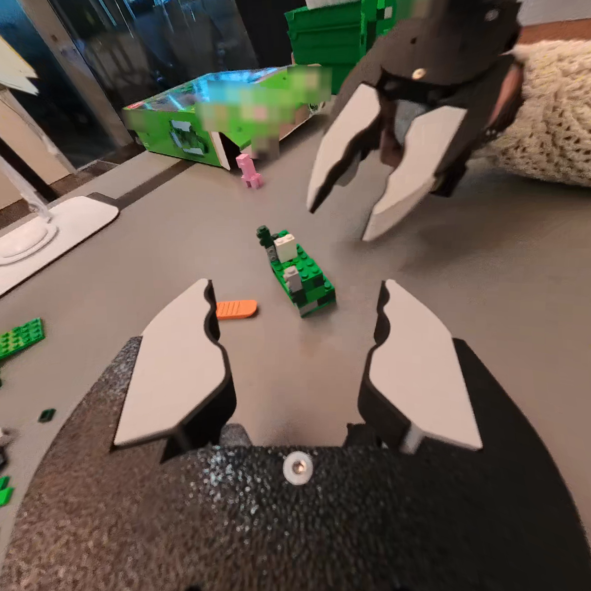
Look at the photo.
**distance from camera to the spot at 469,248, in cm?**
It's 20.8 centimetres away.

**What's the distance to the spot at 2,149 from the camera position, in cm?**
About 100.5 centimetres from the camera.

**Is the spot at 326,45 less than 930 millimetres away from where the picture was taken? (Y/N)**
Y

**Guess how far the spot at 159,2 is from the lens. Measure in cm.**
275.5 centimetres.

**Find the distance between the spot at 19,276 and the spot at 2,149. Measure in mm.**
~1240 millimetres

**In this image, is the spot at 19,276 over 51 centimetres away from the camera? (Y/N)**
N

